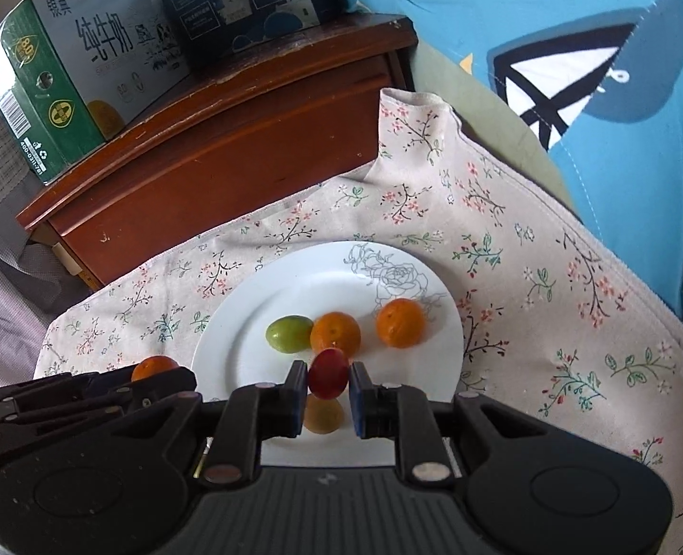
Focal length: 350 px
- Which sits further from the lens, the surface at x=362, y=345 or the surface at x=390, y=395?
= surface at x=362, y=345
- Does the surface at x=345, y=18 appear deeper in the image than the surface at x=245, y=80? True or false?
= True
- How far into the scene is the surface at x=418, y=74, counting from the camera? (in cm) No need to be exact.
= 31
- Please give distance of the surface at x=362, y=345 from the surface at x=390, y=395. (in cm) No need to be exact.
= 15
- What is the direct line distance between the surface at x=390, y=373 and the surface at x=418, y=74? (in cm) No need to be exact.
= 28
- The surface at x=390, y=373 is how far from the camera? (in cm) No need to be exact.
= 23
